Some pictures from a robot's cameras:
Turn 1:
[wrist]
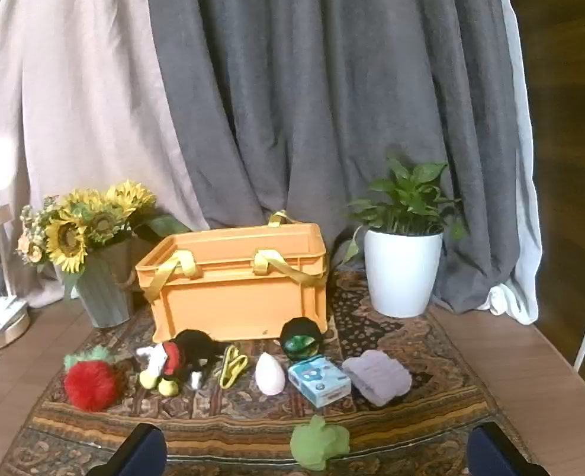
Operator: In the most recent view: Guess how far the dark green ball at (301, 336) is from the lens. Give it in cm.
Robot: Somewhere near 49.3 cm.
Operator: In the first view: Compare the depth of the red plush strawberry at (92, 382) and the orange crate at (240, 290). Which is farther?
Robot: That's the orange crate.
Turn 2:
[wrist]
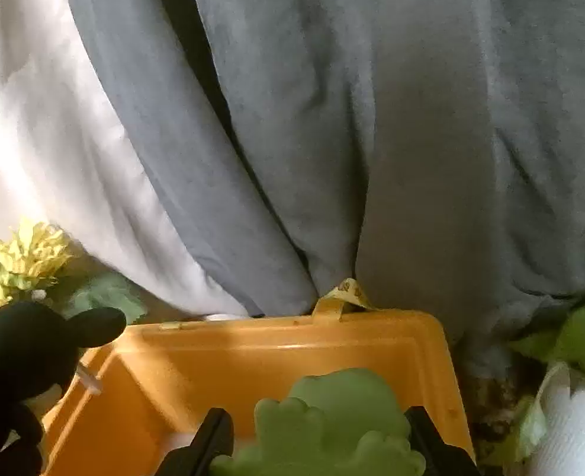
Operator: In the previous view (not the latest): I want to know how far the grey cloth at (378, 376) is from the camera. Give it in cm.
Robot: Its depth is about 40.9 cm.
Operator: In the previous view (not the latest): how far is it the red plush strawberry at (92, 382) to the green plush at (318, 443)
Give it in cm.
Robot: They're about 30.9 cm apart.
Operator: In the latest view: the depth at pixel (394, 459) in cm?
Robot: It's roughly 6.7 cm from the lens.
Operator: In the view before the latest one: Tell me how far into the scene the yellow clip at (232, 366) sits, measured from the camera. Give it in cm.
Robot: It's roughly 47.9 cm from the lens.
